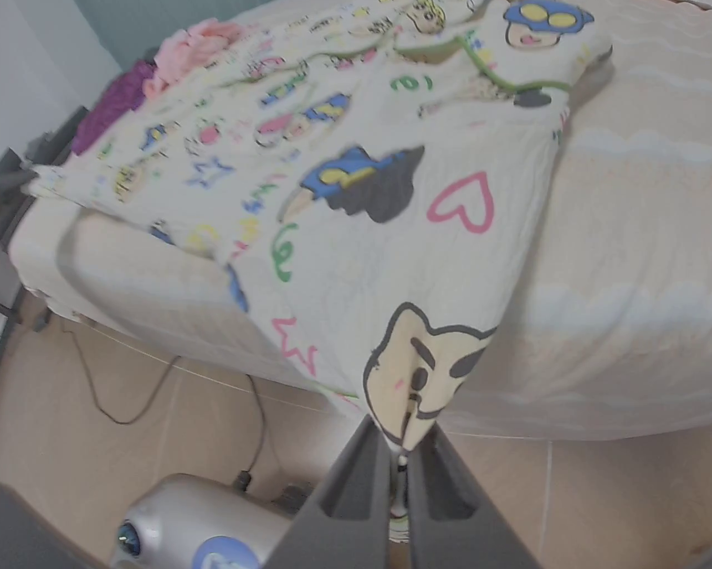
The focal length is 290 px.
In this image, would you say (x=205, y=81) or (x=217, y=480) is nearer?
(x=205, y=81)

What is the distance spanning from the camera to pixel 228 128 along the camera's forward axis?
0.199 m

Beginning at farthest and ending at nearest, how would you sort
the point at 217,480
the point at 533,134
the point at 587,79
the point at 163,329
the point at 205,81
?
1. the point at 217,480
2. the point at 205,81
3. the point at 163,329
4. the point at 587,79
5. the point at 533,134

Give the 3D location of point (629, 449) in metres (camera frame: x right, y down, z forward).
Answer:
(0.420, 0.277, 0.298)

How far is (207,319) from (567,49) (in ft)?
0.812

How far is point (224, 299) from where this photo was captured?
14.8 centimetres

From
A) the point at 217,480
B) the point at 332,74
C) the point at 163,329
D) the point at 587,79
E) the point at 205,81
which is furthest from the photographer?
the point at 217,480

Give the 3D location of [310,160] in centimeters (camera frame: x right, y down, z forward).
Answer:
(-2.3, -5.8, 12.9)

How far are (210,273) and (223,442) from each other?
56.9 centimetres

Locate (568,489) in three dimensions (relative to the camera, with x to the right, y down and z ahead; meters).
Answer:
(0.312, 0.324, 0.315)

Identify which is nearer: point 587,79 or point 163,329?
point 587,79

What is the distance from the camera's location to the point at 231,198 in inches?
5.66

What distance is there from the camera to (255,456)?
1.695 feet

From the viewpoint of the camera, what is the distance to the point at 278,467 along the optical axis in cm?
49.3

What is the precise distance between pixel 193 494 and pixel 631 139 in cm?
49.3

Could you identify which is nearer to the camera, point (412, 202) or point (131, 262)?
point (412, 202)

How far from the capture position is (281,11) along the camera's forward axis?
572 millimetres

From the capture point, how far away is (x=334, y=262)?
88 mm

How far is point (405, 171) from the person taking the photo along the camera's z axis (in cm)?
8.9

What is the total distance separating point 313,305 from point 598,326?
100 mm

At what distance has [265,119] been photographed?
0.183 m

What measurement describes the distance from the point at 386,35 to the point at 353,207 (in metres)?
0.234

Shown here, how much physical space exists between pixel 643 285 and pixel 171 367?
887mm
